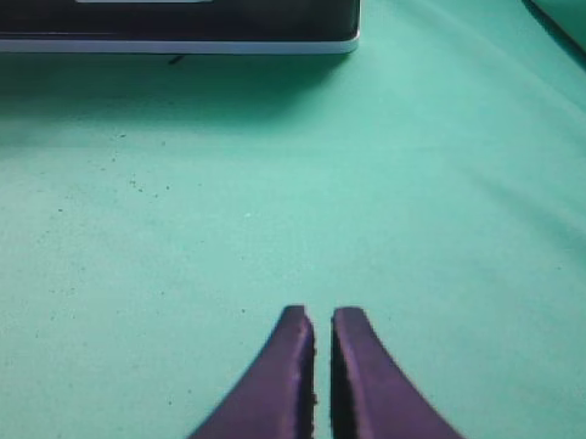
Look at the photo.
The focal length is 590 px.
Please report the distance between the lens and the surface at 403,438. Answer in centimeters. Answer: approximately 7.4 cm
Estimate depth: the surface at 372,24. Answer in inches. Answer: approximately 19.9 in
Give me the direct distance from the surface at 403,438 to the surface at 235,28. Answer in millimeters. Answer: approximately 429 mm
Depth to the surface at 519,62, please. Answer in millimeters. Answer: approximately 453 mm
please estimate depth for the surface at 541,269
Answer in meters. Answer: approximately 0.303 m
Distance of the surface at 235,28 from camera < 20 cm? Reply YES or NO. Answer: NO
